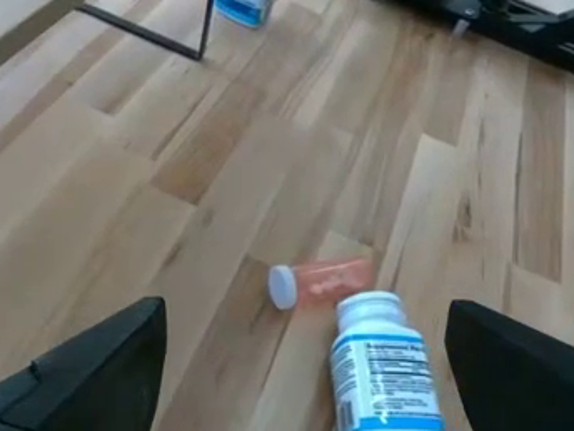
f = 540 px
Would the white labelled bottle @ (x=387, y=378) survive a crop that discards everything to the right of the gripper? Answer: no
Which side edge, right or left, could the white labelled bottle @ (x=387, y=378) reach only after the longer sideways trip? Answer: left
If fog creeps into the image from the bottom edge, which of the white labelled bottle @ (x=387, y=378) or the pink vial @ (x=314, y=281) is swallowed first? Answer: the white labelled bottle
